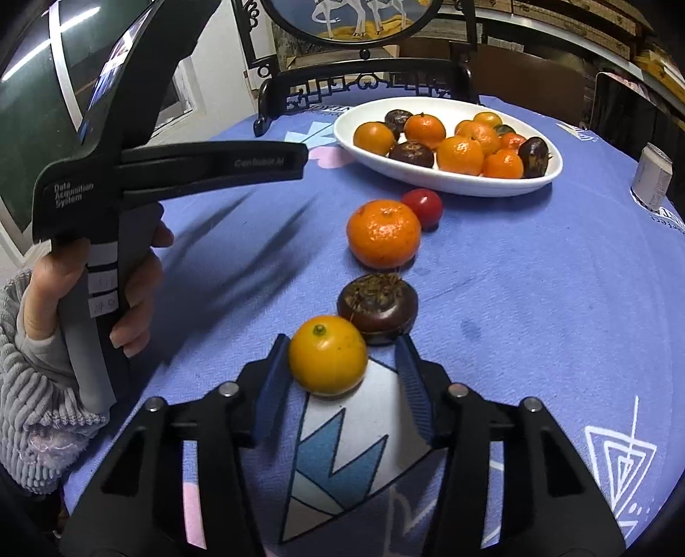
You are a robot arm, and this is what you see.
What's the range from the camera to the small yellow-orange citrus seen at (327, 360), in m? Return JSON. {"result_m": 0.104}
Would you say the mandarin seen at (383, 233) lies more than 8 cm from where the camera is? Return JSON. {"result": true}
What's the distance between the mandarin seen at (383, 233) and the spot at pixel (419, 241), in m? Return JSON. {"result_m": 0.024}
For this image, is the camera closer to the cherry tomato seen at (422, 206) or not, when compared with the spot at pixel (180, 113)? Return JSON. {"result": true}
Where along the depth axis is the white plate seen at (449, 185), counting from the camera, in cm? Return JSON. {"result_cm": 17.2}
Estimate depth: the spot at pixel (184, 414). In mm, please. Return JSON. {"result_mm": 66}
